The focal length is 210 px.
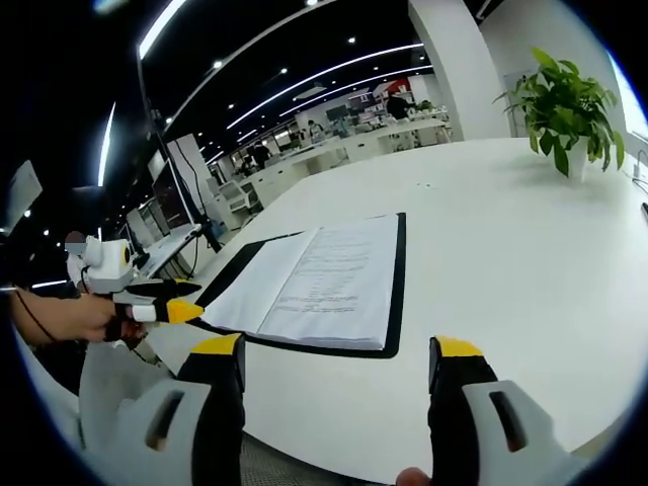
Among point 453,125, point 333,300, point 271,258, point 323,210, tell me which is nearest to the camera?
point 333,300

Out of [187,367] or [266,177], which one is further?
[266,177]

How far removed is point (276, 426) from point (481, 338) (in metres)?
0.232

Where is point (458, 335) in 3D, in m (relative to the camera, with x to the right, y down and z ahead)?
(0.132, 0.093, 0.182)

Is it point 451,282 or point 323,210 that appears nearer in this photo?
point 451,282

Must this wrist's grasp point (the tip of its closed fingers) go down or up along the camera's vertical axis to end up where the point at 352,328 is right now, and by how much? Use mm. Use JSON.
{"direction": "down", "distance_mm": 32}

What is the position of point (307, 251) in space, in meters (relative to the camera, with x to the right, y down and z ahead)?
(-0.050, 0.009, 0.436)

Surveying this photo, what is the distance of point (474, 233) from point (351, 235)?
0.234 meters

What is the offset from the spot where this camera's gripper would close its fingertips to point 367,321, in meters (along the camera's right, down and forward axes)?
(0.036, 0.024, 0.109)

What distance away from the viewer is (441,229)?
0.341 m

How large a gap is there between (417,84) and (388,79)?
91.6cm

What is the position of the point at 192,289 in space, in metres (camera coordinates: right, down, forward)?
(-0.223, 0.067, 0.285)

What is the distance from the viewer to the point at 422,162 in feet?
2.318

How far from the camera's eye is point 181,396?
6.5 cm

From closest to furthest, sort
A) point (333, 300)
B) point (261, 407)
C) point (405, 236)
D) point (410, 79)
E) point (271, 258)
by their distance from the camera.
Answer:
point (261, 407), point (333, 300), point (405, 236), point (271, 258), point (410, 79)

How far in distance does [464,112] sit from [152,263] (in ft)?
9.985

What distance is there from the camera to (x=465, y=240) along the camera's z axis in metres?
0.294

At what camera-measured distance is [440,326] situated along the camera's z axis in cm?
20.1

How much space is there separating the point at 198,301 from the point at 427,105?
5.900 metres

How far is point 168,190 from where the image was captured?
56.0 cm

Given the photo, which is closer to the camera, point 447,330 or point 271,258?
point 447,330

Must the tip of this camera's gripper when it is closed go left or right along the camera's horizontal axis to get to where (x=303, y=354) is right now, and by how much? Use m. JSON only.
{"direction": "left", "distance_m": 0.039}

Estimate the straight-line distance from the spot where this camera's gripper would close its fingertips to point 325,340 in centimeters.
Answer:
11.8

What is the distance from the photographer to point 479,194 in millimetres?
385

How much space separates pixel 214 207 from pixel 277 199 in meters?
3.145

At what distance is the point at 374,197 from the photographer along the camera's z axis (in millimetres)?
575

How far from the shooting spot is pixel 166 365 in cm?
28.4
